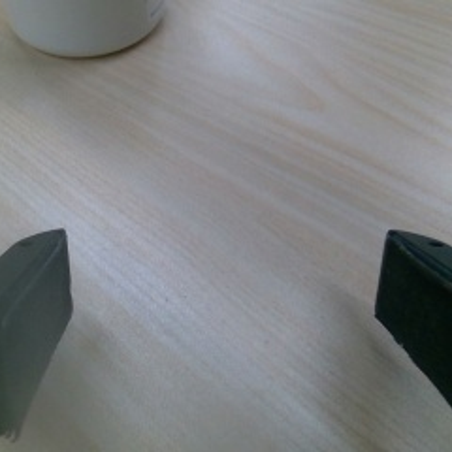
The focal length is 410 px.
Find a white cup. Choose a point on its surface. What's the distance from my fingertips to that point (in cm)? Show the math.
Where the fingertips would meet: pixel (220, 249), depth ≈ 11.2 cm
White cup: pixel (66, 27), depth ≈ 15.6 cm
Ahead = object depth − fingertip depth = 15.6 − 11.2 = 4.4 cm
Right of the fingertips ≈ -5.5 cm
Down from the fingertips ≈ -8.3 cm
Total distance = √(ahead² + right² + down²) = √(4.4² + (-5.5)² + (-8.3)²) = 10.9 cm
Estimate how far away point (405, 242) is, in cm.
8.4
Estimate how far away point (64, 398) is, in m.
0.102
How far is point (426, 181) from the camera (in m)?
0.138
